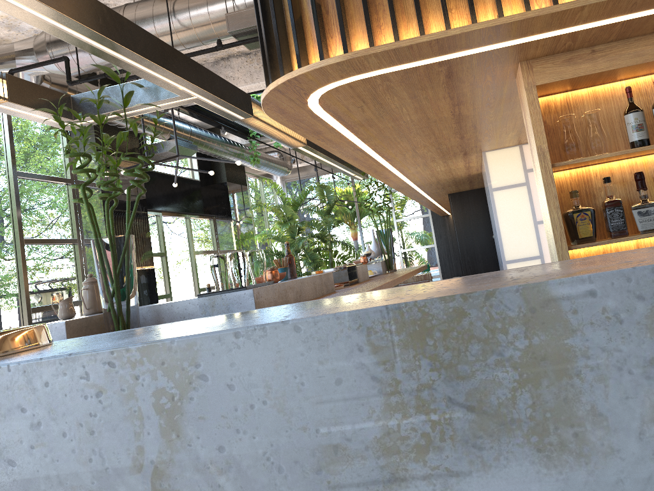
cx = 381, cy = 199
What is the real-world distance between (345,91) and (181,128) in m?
6.75

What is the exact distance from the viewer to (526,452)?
0.59 meters

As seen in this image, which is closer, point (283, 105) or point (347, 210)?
point (283, 105)

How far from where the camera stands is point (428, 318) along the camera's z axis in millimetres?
619

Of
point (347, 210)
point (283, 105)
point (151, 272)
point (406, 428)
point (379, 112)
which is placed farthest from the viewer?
point (347, 210)

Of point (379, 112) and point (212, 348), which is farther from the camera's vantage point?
point (379, 112)

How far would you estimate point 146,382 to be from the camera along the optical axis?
0.67 meters

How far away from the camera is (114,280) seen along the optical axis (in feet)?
9.04

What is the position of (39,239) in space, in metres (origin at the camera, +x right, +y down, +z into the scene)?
(-4.16, 0.48, 6.92)

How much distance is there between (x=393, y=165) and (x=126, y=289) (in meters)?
2.73

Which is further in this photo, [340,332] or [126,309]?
[126,309]

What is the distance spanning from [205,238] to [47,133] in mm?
4198

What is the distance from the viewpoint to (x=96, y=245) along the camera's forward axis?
9.08 ft

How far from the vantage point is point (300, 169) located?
1570cm

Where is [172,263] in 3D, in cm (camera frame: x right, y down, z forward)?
(-362, 111, 986)

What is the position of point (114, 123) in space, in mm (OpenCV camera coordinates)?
(-3448, -987, 7334)

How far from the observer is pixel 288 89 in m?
2.44

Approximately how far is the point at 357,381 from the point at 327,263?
11.8 m

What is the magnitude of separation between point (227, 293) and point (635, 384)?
2.57 metres

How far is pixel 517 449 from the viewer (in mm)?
593

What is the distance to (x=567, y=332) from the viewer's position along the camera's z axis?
23.3 inches

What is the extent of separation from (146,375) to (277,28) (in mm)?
1982

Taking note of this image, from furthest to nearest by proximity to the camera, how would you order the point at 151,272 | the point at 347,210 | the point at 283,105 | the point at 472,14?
the point at 347,210, the point at 151,272, the point at 283,105, the point at 472,14
